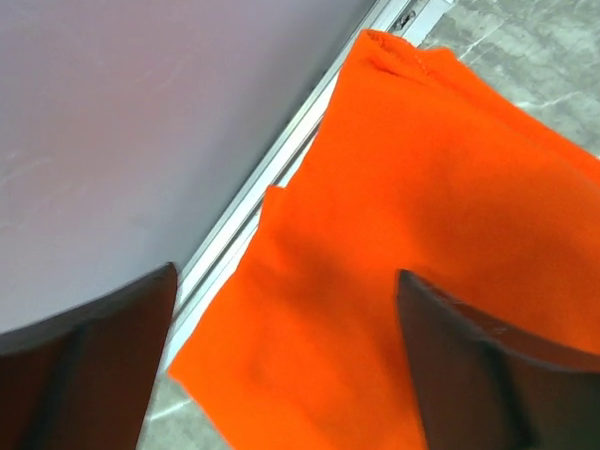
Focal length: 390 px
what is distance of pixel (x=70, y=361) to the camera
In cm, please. 8.2 centimetres
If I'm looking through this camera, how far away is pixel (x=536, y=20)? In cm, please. 17.7 centimetres
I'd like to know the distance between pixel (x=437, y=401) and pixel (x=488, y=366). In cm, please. 3.5 centimetres
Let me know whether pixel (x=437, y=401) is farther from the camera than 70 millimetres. Yes
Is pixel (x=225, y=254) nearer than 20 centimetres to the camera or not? No
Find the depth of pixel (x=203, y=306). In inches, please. 9.6 inches
